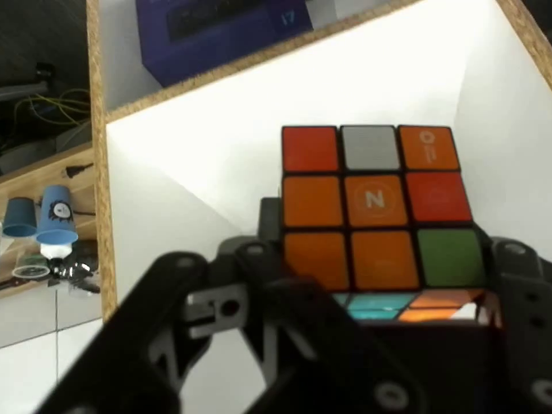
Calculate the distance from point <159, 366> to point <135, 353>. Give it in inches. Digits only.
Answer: 0.3
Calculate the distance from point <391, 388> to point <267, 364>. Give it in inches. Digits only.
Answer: 1.7
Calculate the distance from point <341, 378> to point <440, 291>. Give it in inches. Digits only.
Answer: 2.6
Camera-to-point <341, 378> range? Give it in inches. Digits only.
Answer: 2.8
